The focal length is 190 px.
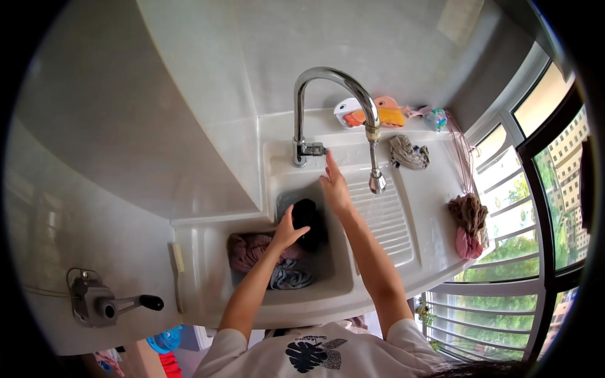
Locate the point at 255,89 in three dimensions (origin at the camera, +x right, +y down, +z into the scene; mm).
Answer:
(-129, -292, 523)

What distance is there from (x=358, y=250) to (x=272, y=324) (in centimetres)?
34.0

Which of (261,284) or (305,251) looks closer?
(261,284)

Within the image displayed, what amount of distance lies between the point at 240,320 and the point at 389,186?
1.942ft

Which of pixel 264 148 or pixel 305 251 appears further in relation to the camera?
pixel 305 251

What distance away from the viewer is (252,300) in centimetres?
38.2

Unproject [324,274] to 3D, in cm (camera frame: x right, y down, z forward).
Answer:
(9.2, 30.9, 62.3)

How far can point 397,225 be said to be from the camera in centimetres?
55.9

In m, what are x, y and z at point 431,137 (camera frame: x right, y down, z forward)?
(0.531, -0.192, 0.625)

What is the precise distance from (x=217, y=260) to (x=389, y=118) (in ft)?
2.46

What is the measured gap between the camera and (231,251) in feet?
2.11

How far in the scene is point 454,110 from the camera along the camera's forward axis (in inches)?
25.81

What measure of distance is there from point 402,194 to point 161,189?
2.614 ft

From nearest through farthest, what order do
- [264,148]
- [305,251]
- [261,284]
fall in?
[261,284], [264,148], [305,251]

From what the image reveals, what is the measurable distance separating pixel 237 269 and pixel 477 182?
1.07 metres

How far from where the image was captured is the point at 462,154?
63.4cm

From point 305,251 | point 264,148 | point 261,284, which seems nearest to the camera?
point 261,284

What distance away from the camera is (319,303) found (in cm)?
46.6

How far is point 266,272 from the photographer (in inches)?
18.15

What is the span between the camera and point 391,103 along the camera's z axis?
23.63 inches

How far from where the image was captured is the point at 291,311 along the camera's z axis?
465mm

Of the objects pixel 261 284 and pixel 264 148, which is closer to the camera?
pixel 261 284

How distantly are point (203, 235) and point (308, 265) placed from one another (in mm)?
374
